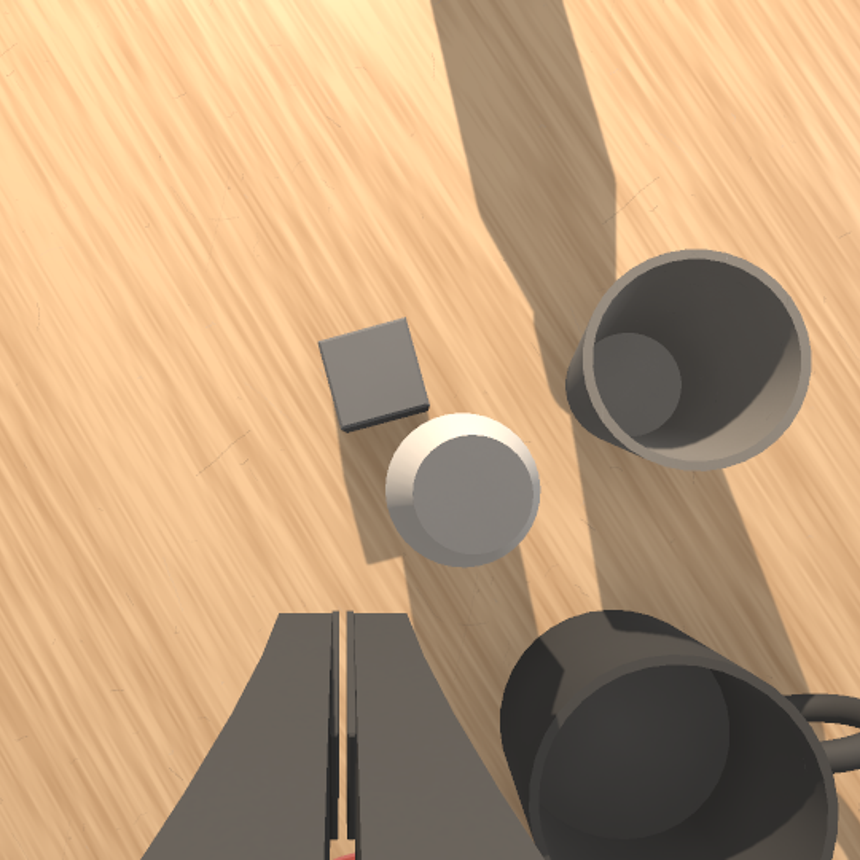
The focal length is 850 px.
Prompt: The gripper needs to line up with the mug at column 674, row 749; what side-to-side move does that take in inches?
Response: right 5.1in

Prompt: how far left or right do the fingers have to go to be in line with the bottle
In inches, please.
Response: right 1.2in

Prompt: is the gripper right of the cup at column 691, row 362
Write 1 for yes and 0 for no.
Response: 0

